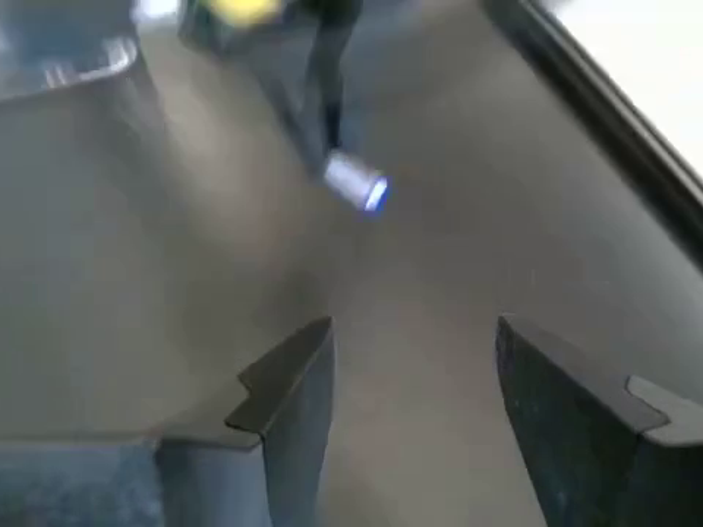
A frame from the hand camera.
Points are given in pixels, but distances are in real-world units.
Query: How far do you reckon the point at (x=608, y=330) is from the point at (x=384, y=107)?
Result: about 21.6 centimeters
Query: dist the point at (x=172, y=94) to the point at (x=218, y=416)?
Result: about 31.3 centimeters
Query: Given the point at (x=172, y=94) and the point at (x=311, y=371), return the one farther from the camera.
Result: the point at (x=172, y=94)
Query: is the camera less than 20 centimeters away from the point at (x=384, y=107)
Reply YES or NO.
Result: NO
